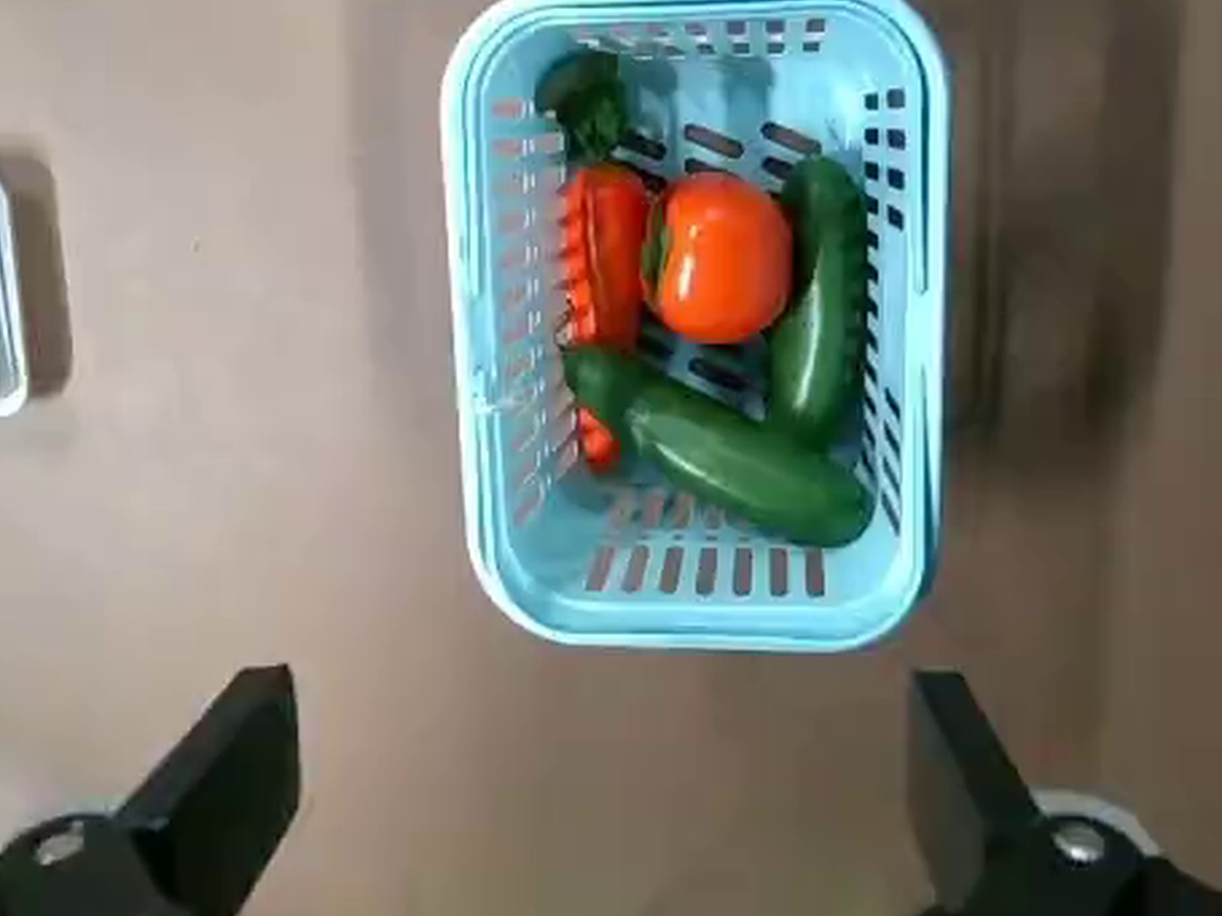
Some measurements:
<question>What's the overall length of the green cucumber at <731, 460>?</question>
<answer>16.7 cm</answer>
<question>I'm about to grab the green cucumber at <731, 460>. How wide is it?</question>
<answer>4.4 cm</answer>
<question>Depth to the tomato at <721, 259>, please.</question>
<answer>49.0 cm</answer>
<question>Report the depth value at the basket at <756, 71>.</question>
<answer>54.2 cm</answer>
<question>Estimate how far from the lens the green cucumber at <731, 460> is.</question>
<answer>49.9 cm</answer>
